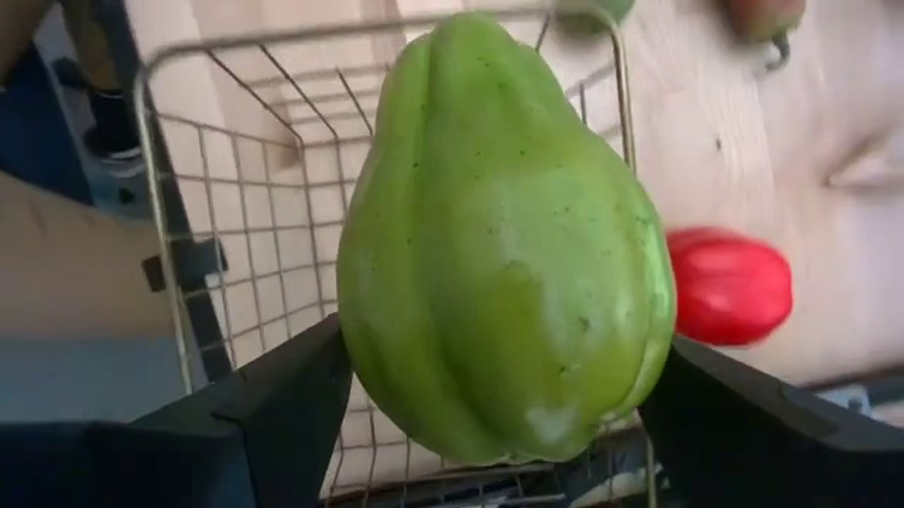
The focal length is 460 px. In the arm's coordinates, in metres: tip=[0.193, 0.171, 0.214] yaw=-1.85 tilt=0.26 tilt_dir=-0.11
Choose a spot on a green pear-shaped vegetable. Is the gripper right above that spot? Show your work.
Green pear-shaped vegetable: at (503, 254)
Spot straight below the gripper: (500, 333)
Gap right in the image ≈ -0.002 m
Gap up in the image ≈ 0.021 m
Image right, in the arm's axes = (cos(yaw), sin(yaw)) = (cos(-1.85), sin(-1.85)) = (-0.276, -0.961)
Image up, in the arm's axes = (-sin(yaw), cos(yaw)) = (0.961, -0.276)
Move = gap right × image right + gap up × image up = -0.002 × (-0.276, -0.961) + 0.021 × (0.961, -0.276) = (0.021, -0.004) m
Target = tip + move = (0.193, 0.171) + (0.021, -0.004) = (0.214, 0.167) m
Length of the move = √(0.021² + (-0.004)²) = 0.021 m
Lined up (within 0.02 m)? 0.021 ≥ 0.02, so no
